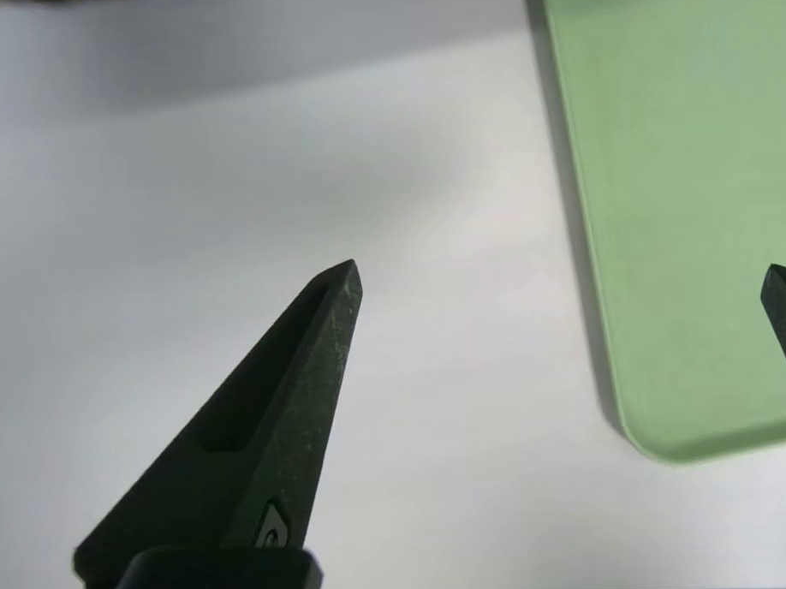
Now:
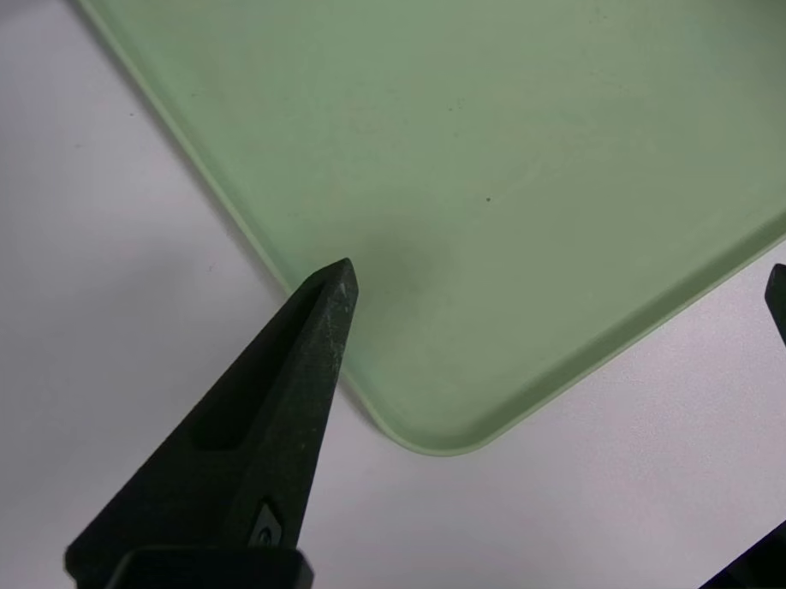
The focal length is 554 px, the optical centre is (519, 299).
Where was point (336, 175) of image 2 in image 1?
[660, 219]
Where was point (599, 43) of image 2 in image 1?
out of view
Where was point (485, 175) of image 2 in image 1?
[770, 258]
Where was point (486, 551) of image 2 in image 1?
[642, 547]
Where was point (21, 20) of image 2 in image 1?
[498, 42]
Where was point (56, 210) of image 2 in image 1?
[462, 177]
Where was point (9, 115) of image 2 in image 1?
[463, 103]
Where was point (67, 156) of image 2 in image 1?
[485, 142]
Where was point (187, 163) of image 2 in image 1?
[560, 173]
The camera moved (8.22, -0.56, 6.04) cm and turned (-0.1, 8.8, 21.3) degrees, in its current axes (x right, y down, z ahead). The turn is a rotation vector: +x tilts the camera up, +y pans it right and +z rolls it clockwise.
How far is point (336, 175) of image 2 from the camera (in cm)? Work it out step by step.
Same point in image 1: (660, 219)
Lens distortion: small
With the camera's turn undone = (660, 219) rotated by (0.1, -8.8, -21.3) degrees = (536, 190)
Parallax in x = 536 − 336 = 200 px
Pixels from centre = 536 − 519 = 17 px
Depth = (focal length × move right − pixels from centre × move ahead) / parallax = (554 × 8.22 − 17 × 6.04) / 200 = (4553.88 − 102.68) / 200 = 4451.2 / 200 = 22.3 cm
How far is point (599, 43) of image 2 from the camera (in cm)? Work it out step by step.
Same point in image 1: out of view, so can't triangulate
Depth ≈ 24.1 cm
